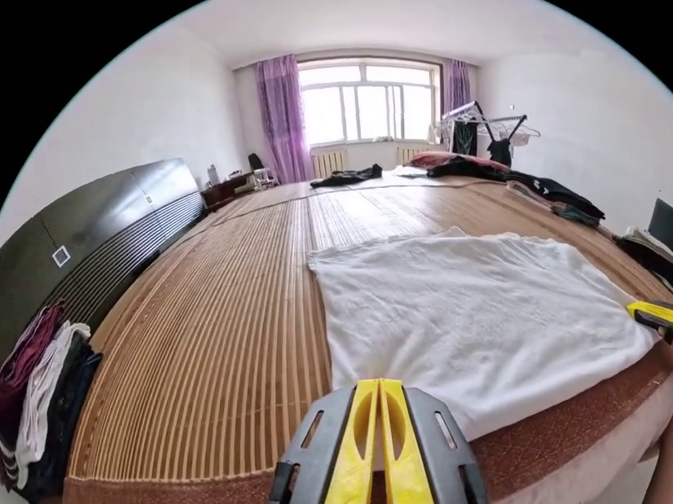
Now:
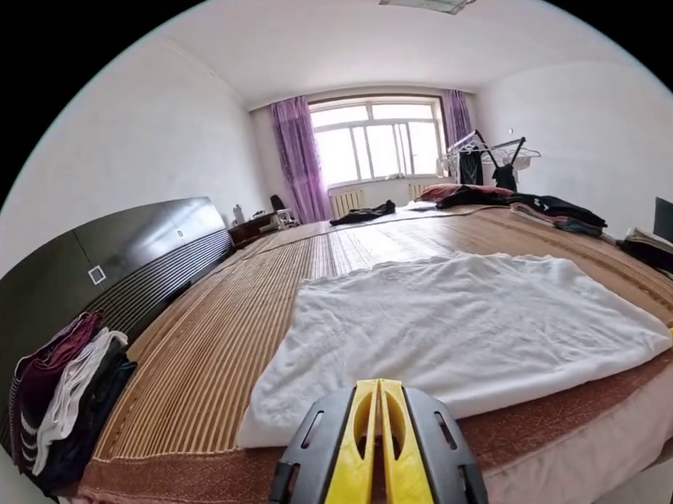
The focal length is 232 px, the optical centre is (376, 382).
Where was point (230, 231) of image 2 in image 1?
[203, 193]
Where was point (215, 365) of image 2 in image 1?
[182, 362]
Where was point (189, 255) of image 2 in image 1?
[158, 221]
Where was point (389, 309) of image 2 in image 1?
[379, 300]
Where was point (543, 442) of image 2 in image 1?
[539, 472]
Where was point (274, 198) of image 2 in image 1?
[252, 156]
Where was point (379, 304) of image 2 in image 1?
[366, 291]
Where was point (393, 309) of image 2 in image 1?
[382, 300]
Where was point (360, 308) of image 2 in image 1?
[345, 296]
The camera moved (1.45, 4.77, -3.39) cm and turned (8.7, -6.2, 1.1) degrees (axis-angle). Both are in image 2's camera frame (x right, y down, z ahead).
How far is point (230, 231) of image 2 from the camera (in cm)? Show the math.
In image 1: (203, 193)
Lens distortion: too large to triangulate
Depth by eye ≈ 180.7 cm
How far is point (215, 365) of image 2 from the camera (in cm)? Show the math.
In image 1: (182, 362)
Lens distortion: too large to triangulate
Depth by eye ≈ 32.8 cm
